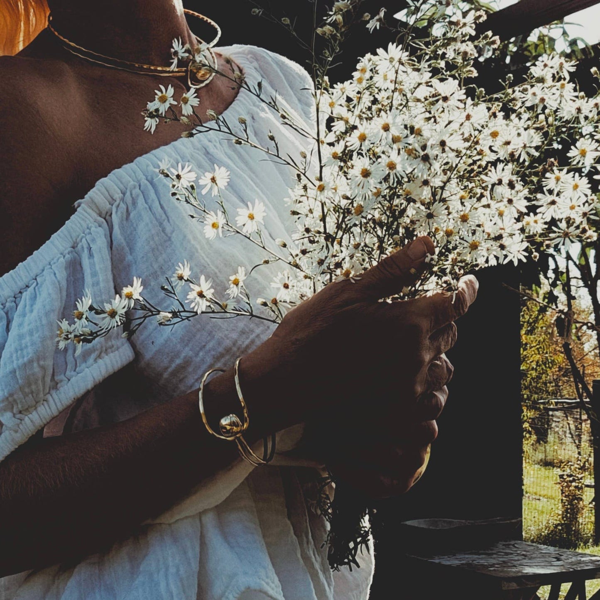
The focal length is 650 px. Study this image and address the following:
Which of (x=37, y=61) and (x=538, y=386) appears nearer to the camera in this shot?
(x=37, y=61)

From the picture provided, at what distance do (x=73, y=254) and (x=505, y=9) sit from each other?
11.7 ft

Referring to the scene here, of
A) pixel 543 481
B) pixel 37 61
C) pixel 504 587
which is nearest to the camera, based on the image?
pixel 37 61

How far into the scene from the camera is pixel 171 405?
3.23 ft

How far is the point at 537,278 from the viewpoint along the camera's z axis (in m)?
5.27

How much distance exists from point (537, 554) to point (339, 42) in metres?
4.15

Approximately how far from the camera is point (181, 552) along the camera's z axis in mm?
1013

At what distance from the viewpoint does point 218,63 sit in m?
1.48

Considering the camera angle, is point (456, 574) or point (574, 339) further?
point (574, 339)

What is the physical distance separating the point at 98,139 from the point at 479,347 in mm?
4943

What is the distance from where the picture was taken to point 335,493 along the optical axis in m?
1.18

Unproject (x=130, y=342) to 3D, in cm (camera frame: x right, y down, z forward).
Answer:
(-28, 7, 108)

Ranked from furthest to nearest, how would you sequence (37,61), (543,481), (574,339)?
(543,481), (574,339), (37,61)

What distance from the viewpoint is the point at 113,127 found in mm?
1188

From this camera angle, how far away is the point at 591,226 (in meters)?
1.09

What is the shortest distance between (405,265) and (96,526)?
58cm

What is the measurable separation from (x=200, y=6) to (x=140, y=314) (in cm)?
289

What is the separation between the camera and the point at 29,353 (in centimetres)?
97

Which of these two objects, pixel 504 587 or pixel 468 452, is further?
pixel 468 452

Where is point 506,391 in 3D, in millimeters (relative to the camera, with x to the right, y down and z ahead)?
(1821, 804, 5762)

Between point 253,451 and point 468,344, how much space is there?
4.90 metres

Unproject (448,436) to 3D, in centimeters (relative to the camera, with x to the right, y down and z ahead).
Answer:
(127, 117, 560)

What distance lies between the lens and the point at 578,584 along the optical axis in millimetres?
4293
